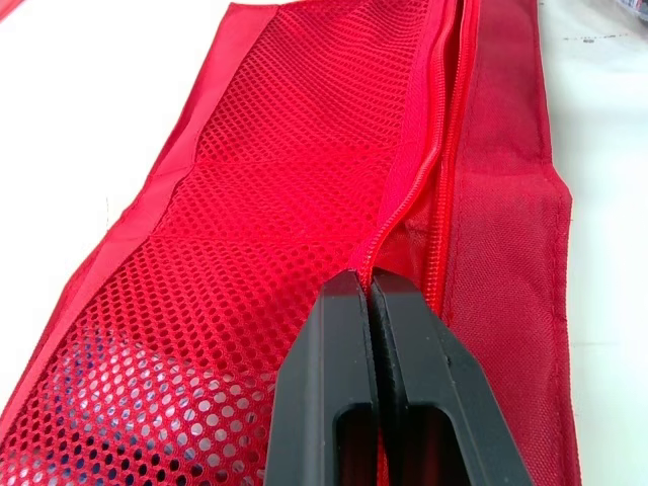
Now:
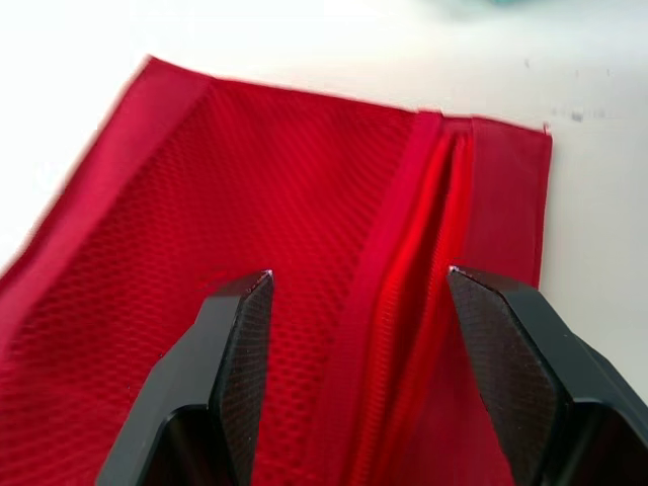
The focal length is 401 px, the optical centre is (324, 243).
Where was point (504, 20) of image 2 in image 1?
out of view
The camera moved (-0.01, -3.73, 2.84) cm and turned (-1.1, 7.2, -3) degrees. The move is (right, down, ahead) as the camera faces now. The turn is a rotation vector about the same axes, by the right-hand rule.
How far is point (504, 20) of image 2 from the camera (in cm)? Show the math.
In image 1: out of view, so can't triangulate
Depth ≈ 19.0 cm
